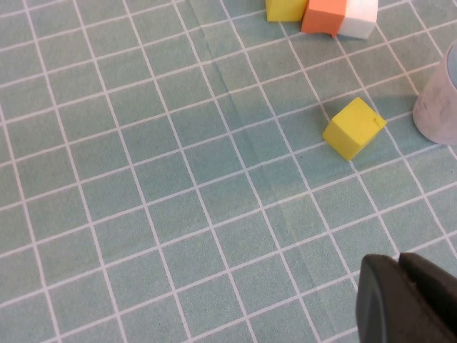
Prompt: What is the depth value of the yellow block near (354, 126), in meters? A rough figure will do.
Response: 0.38 m.

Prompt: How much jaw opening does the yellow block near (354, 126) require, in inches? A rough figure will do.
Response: 2 in.

